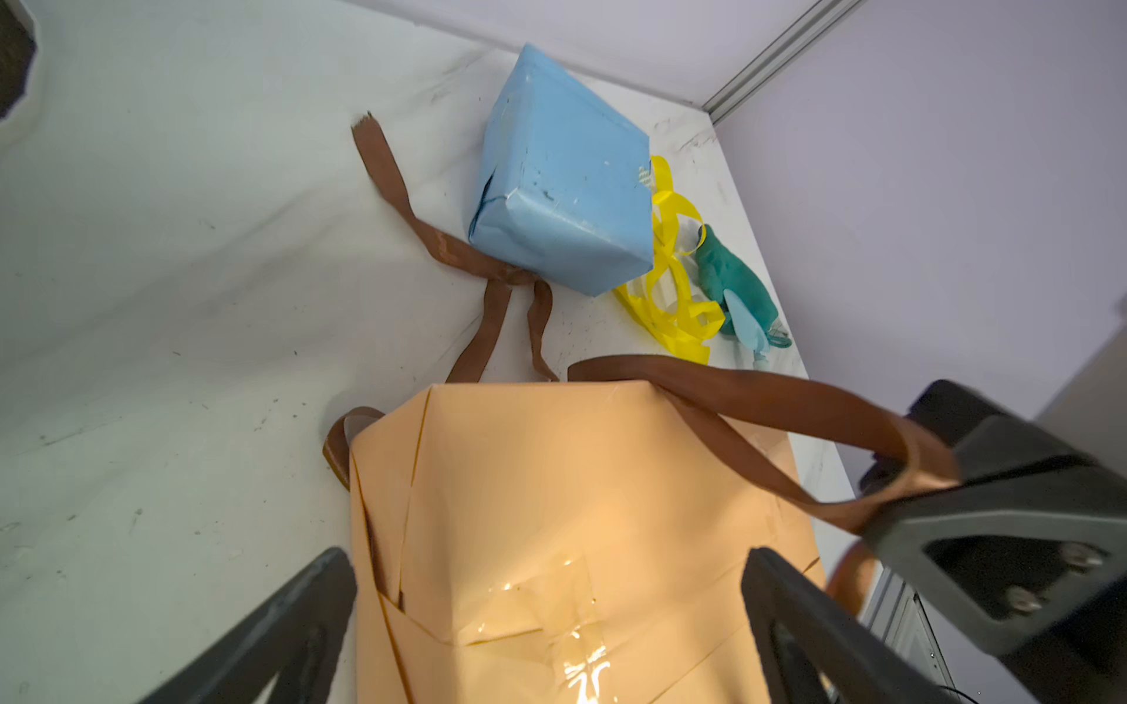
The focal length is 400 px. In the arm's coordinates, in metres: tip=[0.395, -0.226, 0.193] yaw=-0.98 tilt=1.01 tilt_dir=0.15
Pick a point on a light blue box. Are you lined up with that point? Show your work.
Light blue box: at (561, 218)
Where the gripper would land if lowered straight down: (387, 546)
Gap right in the image ≈ 0.067 m
Gap up in the image ≈ 0.193 m
Image right, in the arm's axes = (cos(yaw), sin(yaw)) = (cos(-0.98), sin(-0.98)) = (0.557, -0.830)
Image up, in the arm's axes = (-sin(yaw), cos(yaw)) = (0.830, 0.557)
Move = gap right × image right + gap up × image up = 0.067 × (0.557, -0.830) + 0.193 × (0.830, 0.557) = (0.198, 0.052) m
New position = tip + move = (0.395, -0.226) + (0.198, 0.052) = (0.593, -0.174) m
Length of the move = √(0.198² + 0.052²) = 0.205 m
Lined up (within 0.02 m)? 0.205 ≥ 0.02, so no
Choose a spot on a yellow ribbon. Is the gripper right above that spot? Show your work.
Yellow ribbon: at (678, 328)
Where the gripper would land if lowered straight down: (387, 546)
Gap right in the image ≈ 0.263 m
Gap up in the image ≈ 0.192 m
Image right, in the arm's axes = (cos(yaw), sin(yaw)) = (cos(-0.98), sin(-0.98)) = (0.557, -0.830)
Image up, in the arm's axes = (-sin(yaw), cos(yaw)) = (0.830, 0.557)
Move = gap right × image right + gap up × image up = 0.263 × (0.557, -0.830) + 0.192 × (0.830, 0.557) = (0.306, -0.111) m
New position = tip + move = (0.395, -0.226) + (0.306, -0.111) = (0.701, -0.337) m
Length of the move = √(0.306² + (-0.111)²) = 0.326 m
Lined up (within 0.02 m)? 0.326 ≥ 0.02, so no
